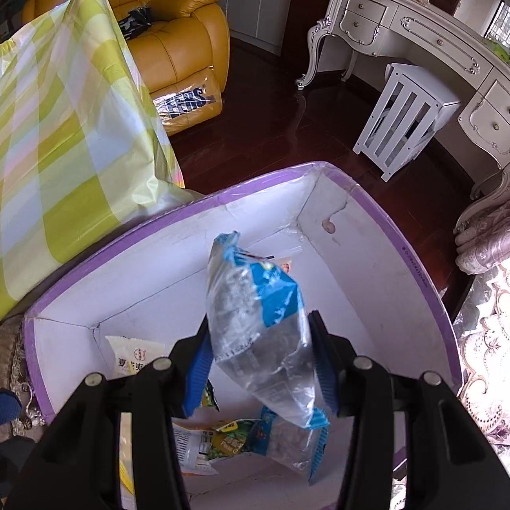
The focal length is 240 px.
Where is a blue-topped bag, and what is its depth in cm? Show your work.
Location: (254, 307)
Endpoints: (210, 338), (307, 324)
Size in the image = sqrt((307 - 210)**2 + (338 - 324)**2) = 98 px
Real size ~ 3.8 cm
Distance from the camera = focal length * real size / size in the image = 240 * 3.8 / 98 = 9.3 cm
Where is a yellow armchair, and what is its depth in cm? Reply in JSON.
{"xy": [171, 66], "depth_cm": 60.5}
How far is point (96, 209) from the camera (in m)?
0.131
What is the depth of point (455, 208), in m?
0.982
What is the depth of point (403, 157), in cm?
80.1
